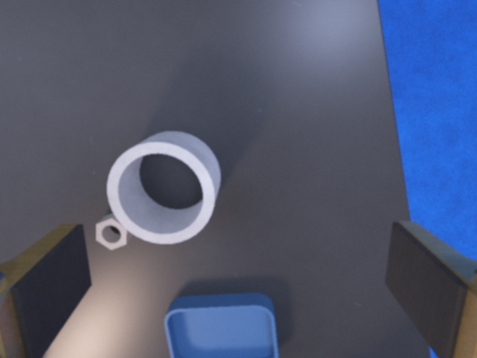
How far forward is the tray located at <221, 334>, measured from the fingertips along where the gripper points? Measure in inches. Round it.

About 7 inches.

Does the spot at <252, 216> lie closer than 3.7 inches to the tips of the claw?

Nope.

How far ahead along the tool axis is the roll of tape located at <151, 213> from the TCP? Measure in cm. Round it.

About 18 centimeters.

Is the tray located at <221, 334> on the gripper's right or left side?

Left.

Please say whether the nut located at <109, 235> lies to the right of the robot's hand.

Nope.

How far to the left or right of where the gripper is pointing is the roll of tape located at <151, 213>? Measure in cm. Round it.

Left by 8 centimeters.

